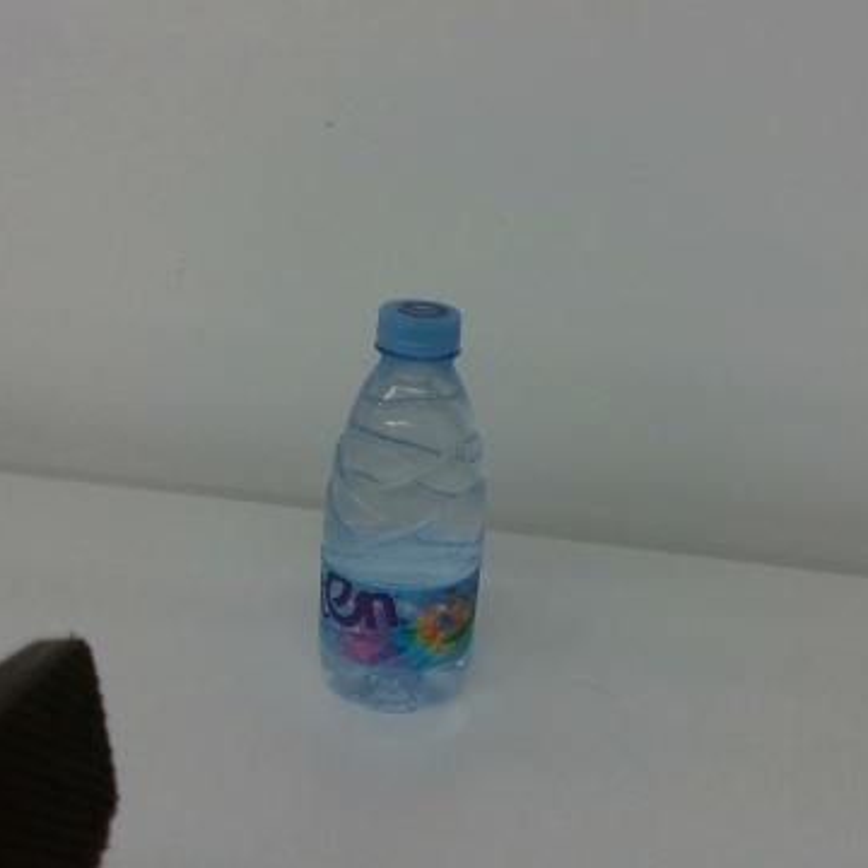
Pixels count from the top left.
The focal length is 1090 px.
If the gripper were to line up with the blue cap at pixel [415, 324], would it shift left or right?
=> Left.
